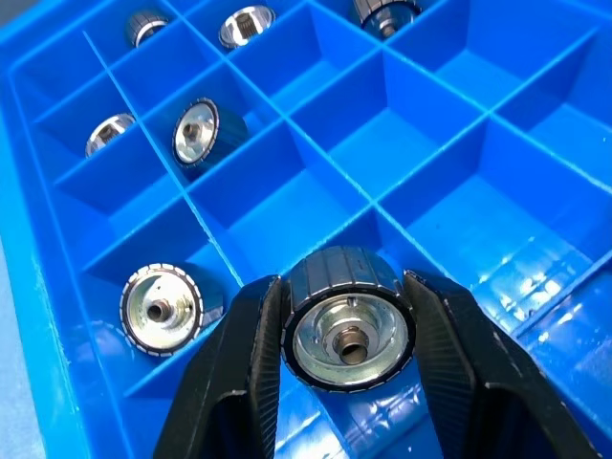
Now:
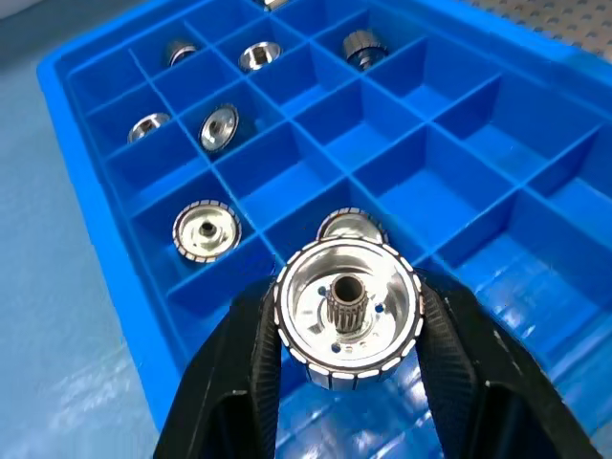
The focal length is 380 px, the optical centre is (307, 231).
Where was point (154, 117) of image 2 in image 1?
[115, 119]
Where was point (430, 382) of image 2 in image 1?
on the gripper
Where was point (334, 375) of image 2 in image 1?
moved
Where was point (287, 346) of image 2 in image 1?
on the gripper
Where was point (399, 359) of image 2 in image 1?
on the gripper
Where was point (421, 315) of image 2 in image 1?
on the gripper
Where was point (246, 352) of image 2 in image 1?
on the gripper
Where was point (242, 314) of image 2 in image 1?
on the gripper
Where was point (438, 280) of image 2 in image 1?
on the gripper
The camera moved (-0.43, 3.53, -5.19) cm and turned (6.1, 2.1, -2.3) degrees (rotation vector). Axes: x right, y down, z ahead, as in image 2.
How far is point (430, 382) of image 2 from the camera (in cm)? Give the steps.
Match in image 1: it moves with the camera, so can't triangulate
Depth by eye ≈ 8.5 cm
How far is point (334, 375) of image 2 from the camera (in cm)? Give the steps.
Match in image 1: it moved, so can't triangulate
Depth by eye ≈ 8.3 cm
